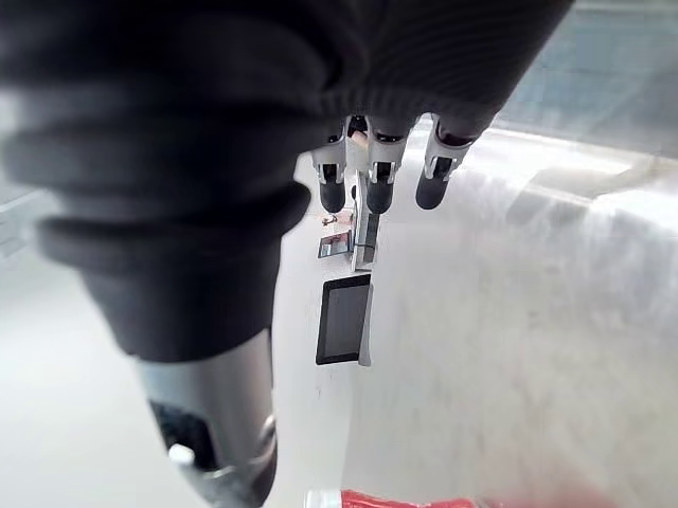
Is the point at 563,76 out past 7 centimeters from the camera? Format: JSON
Answer:
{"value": true}
How far back from the lens is the point at 439,393, in centimetres? Format: JSON
Answer:
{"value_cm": 26.1}
how far is it the point at 439,393 to the point at 129,283
Give it in centimetres. Format: JSON
Answer:
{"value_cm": 26.2}
